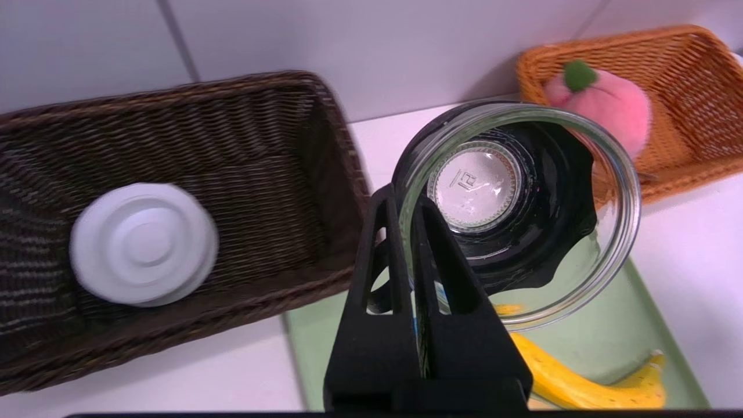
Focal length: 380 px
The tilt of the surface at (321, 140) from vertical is 13 degrees.
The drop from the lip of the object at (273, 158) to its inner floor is 100 mm.
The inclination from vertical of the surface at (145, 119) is 11 degrees.
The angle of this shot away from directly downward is 22 degrees.
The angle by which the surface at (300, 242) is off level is 2 degrees.
